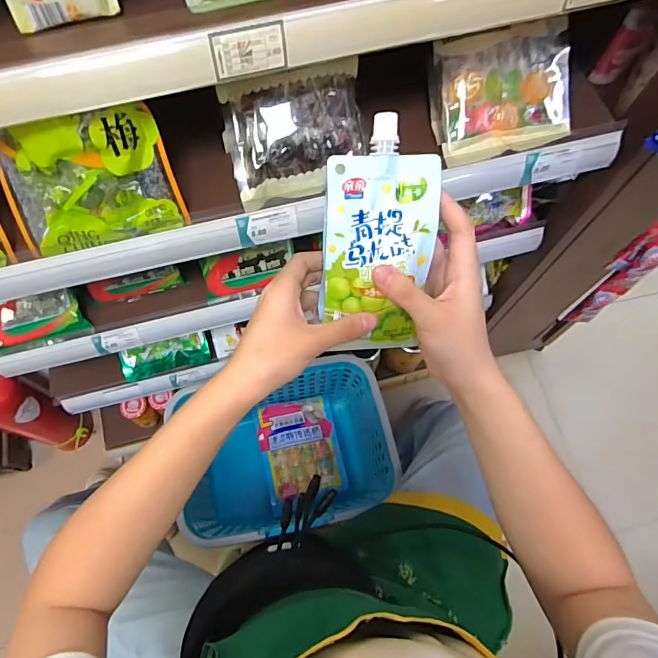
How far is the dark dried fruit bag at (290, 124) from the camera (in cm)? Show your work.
Edges: (225, 151), (362, 121)
Physical size ≈ 15.0 cm
Apparent size = √((362 - 225)² + (151 - 121)²) = 140 px
Focal length ≈ 460 px
Distance = focal length × physical size / apparent size = 460 × 15.0 / 140 = 49.3 cm
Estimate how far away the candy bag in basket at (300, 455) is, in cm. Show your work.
Edges: (259, 407), (280, 507)
Physical size ≈ 21.5 cm
Apparent size = √((280 - 259)² + (507 - 407)²) = 102 px
Distance = focal length × physical size / apparent size = 460 × 21.5 / 102 = 97.0 cm
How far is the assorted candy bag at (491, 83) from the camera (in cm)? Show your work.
Edges: (565, 17), (448, 167)
Physical size ≈ 21.9 cm
Apparent size = √((565 - 448)² + (167 - 17)²) = 190 px
Distance = focal length × physical size / apparent size = 460 × 21.9 / 190 = 53.0 cm
